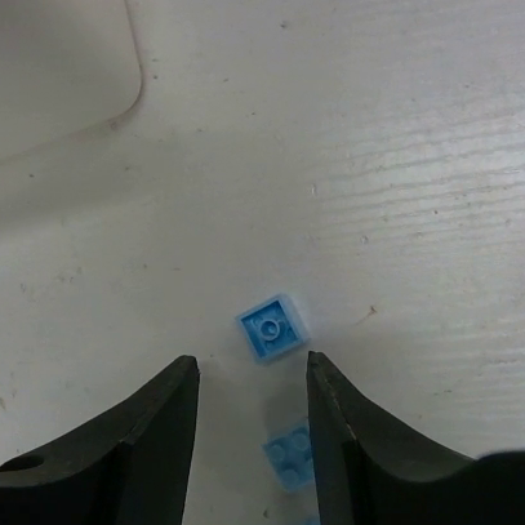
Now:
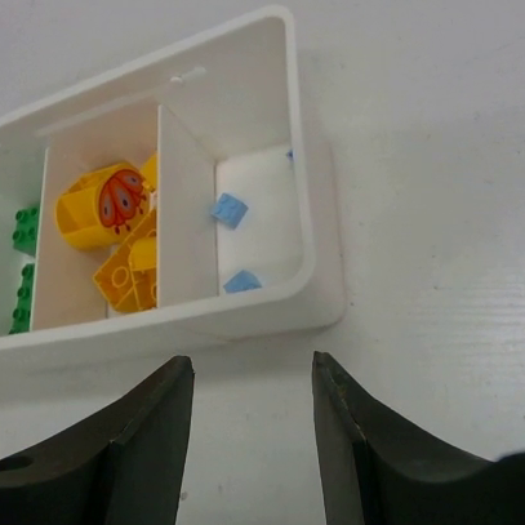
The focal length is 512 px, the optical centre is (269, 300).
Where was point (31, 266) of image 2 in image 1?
out of view
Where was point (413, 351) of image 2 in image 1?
[258, 137]
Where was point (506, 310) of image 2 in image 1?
[396, 44]
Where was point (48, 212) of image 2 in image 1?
out of view
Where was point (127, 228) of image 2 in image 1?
out of view
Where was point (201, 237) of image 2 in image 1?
out of view
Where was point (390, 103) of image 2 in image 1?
out of view
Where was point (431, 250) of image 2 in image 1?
out of view
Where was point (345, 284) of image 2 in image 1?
[139, 45]
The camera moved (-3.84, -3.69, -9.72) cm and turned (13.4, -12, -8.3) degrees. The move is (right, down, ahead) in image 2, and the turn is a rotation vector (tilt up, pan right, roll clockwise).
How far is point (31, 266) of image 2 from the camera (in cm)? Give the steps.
In image 1: out of view, so can't triangulate
Depth by eye ~ 37.5 cm
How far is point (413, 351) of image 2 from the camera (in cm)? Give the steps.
In image 1: (258, 137)
Lens distortion: small
Corrected for the turn = (258, 137) rotated by (-13.4, 12, 8.3) degrees = (379, 268)
Parallax in y = 268 - 351 = -83 px
Pixels from centre = 268 - 300 = -32 px
Depth = (focal length * move down - pixels from centre * move ahead) / parallax = (512 * (-3.69) - (-32) * (-9.72)) / (-83) = (-1889.28 - 311.04) / (-83) = -2200.32 / (-83) = 26.5 cm
